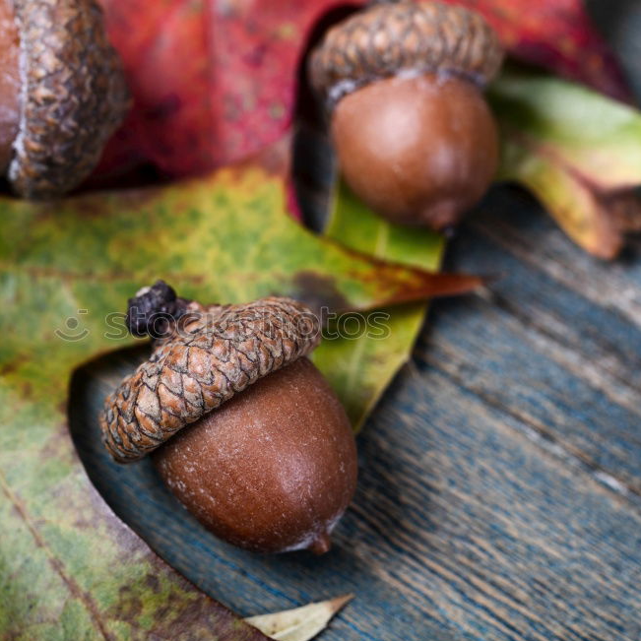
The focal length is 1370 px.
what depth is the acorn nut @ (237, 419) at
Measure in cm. approximately 11.2 centimetres
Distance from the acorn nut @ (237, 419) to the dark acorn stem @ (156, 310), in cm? approximately 1.2 centimetres
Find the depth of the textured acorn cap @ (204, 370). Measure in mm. approximately 109 millimetres
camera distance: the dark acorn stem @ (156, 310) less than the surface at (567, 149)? yes
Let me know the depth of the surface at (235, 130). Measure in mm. approximately 133 millimetres
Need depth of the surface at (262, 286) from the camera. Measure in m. approximately 0.126 metres
